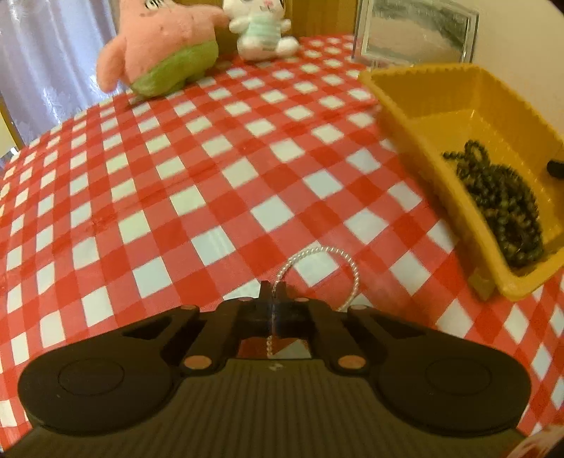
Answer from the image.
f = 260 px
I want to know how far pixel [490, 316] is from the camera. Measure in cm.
Roughly 14.3 cm

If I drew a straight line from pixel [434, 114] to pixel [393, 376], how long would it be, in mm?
Roughly 341 mm

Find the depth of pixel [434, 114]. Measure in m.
Roughly 0.278 m

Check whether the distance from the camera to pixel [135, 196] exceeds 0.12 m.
Yes

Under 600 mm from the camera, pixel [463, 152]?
Yes

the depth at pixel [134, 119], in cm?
Roughly 31.2 cm

